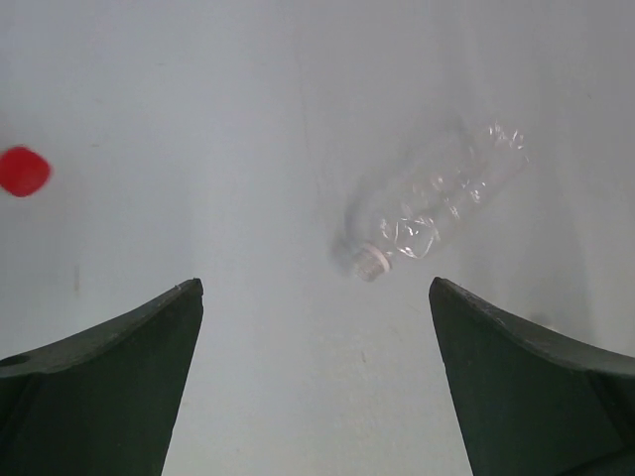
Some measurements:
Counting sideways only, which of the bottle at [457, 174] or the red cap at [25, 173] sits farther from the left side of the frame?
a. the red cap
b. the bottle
b. the bottle

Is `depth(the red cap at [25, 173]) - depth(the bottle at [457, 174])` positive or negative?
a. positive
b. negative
b. negative

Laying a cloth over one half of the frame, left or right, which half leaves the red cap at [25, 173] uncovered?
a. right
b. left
a. right

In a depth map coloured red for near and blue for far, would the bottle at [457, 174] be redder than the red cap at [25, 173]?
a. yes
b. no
b. no

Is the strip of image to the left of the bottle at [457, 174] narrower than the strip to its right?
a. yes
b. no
b. no

